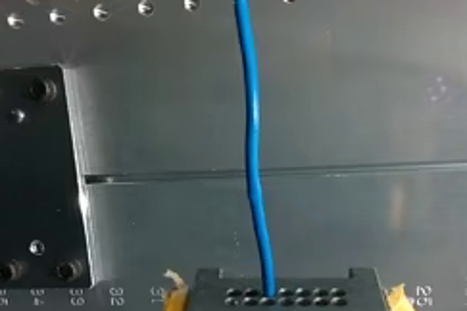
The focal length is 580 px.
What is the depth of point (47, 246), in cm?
26.7
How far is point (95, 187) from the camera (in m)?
0.261
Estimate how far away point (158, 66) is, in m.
0.244
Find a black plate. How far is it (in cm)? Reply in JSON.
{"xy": [24, 175], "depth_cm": 26.2}
